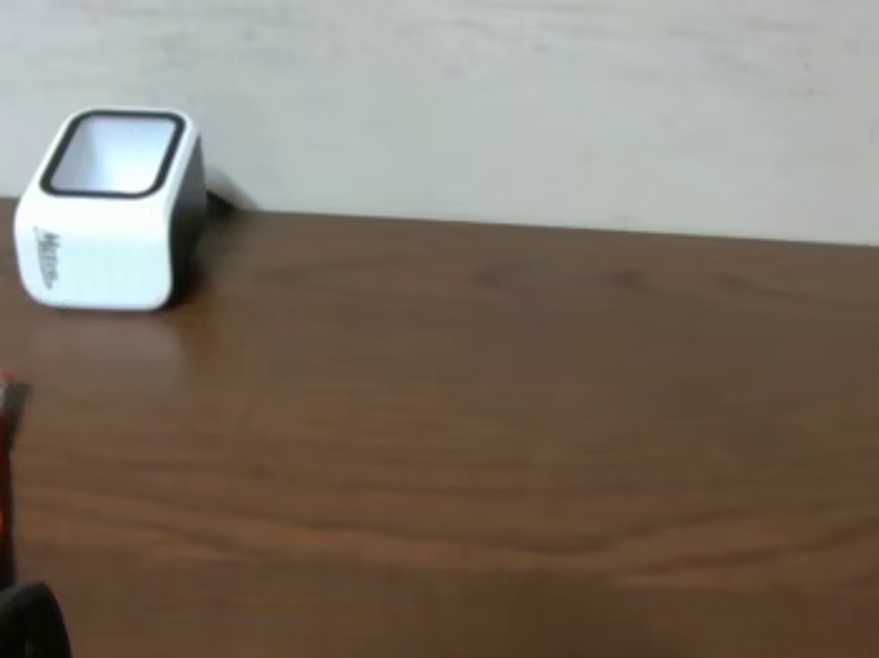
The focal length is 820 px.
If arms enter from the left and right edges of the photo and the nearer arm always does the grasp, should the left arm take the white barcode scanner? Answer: Yes.
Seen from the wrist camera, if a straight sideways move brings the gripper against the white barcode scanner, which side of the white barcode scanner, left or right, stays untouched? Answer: Left.
